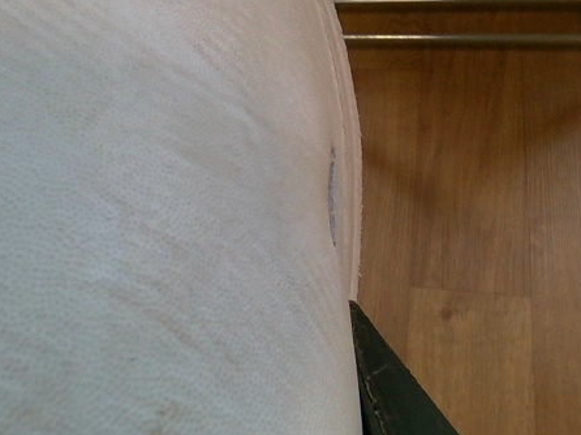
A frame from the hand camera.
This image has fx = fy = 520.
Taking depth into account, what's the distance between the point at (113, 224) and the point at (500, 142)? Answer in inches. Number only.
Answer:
21.1
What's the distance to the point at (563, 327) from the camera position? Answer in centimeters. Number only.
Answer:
46.0
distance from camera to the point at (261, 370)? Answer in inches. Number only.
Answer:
2.5
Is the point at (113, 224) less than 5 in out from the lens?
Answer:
Yes
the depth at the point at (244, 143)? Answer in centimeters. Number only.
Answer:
6.6
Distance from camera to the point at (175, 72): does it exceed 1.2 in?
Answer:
Yes
